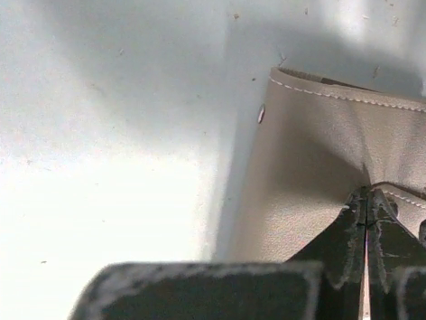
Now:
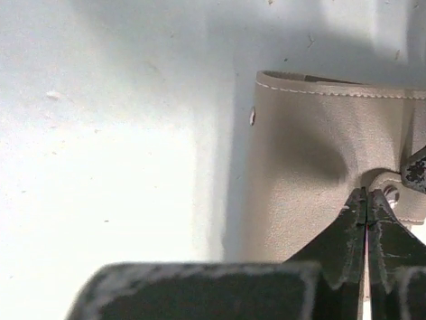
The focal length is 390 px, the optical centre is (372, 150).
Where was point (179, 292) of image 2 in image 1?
on the gripper
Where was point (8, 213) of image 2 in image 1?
out of view
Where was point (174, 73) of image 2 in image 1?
[124, 96]
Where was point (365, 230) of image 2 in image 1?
on the gripper
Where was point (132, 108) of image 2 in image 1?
[73, 136]
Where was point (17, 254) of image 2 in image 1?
out of view
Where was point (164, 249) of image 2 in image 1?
hidden
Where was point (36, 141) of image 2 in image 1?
out of view
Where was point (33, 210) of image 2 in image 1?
out of view
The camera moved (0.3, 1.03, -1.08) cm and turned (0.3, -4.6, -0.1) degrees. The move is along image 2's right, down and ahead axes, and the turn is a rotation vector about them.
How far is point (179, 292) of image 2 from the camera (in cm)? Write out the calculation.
Same point in image 1: it moves with the camera, so can't triangulate
Depth ~ 3.3 cm
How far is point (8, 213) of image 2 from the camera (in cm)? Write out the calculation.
Same point in image 1: out of view, so can't triangulate
Depth ~ 12.9 cm
